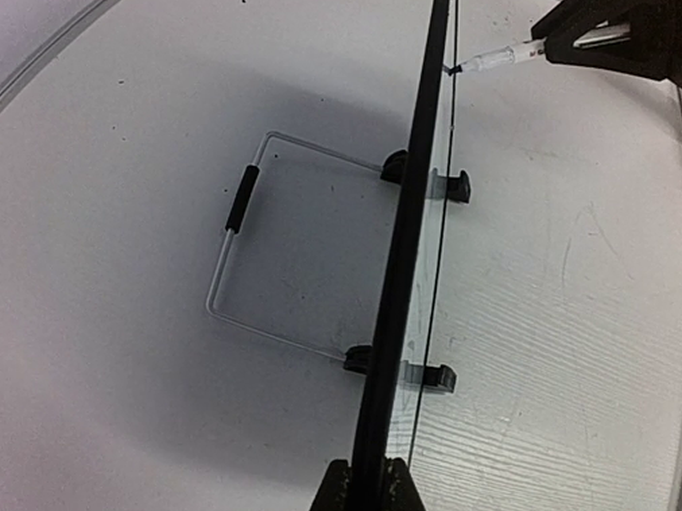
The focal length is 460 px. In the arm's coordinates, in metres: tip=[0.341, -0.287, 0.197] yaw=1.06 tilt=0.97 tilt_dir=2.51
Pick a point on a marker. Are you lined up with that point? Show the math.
Marker: pixel (527, 50)
Spot straight below the gripper: (317, 476)
Gap right in the image: about 0.085 m
Gap up in the image: about 0.193 m
Image right, in the arm's axes = (cos(yaw), sin(yaw)) = (cos(1.06), sin(1.06)) = (0.489, 0.872)
Image up, in the arm's axes = (-sin(yaw), cos(yaw)) = (-0.872, 0.489)
Move = gap right * image right + gap up * image up = 0.085 * (0.489, 0.872) + 0.193 * (-0.872, 0.489) = (-0.127, 0.168) m
Goal = tip + move = (0.341, -0.287) + (-0.127, 0.168) = (0.214, -0.119) m
Length of the move = sqrt((-0.127)^2 + 0.168^2) = 0.211 m
Lined up (within 0.02 m)? 0.211 >= 0.02, so no
